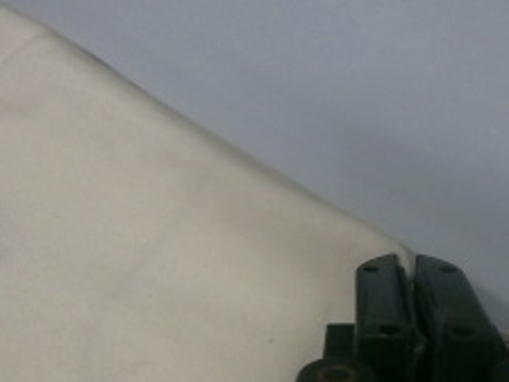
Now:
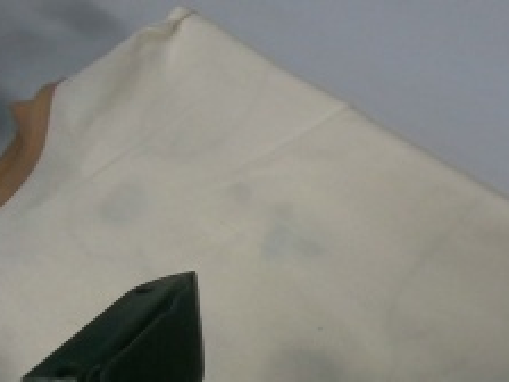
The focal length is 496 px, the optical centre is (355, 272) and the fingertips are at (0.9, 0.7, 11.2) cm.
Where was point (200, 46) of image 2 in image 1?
out of view
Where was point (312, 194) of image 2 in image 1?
out of view
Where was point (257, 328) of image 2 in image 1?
out of view
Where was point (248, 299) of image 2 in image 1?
out of view
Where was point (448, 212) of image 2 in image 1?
[180, 185]
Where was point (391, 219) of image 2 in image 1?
[103, 200]
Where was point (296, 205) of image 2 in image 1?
out of view
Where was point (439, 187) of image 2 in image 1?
[163, 151]
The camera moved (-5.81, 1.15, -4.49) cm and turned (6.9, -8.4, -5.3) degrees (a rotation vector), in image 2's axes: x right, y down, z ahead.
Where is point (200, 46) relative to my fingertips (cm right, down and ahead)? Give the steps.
In image 1: out of view, so can't triangulate
Estimated depth ≈ 26.3 cm
Right of the camera = (x − centre x) × depth ÷ focal length = (200 − 355) × 26.3 ÷ 496 = -8.2 cm
Down from the camera = (y − centre y) × depth ÷ focal length = (46 − 272) × 26.3 ÷ 496 = -12.0 cm
From the fingertips = (right, down, depth) − fingertips = (-8.2, -12.0, 26.3) − (0.9, 0.7, 11.2) = (-9.1, -12.7, 15.1) cm
If I closed now, would that point be between the fingertips? no
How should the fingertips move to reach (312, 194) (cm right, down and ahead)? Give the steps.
In image 1: out of view, so can't triangulate
Estimated depth ≈ 19.7 cm
Right of the camera = (x − centre x) × depth ÷ focal length = (312 − 355) × 19.7 ÷ 496 = -1.7 cm
Down from the camera = (y − centre y) × depth ÷ focal length = (194 − 272) × 19.7 ÷ 496 = -3.1 cm
From the fingertips = (right, down, depth) − fingertips = (-1.7, -3.1, 19.7) − (0.9, 0.7, 11.2) = (-2.6, -3.8, 8.5) cm
If I closed now, would that point be between the fingertips? no
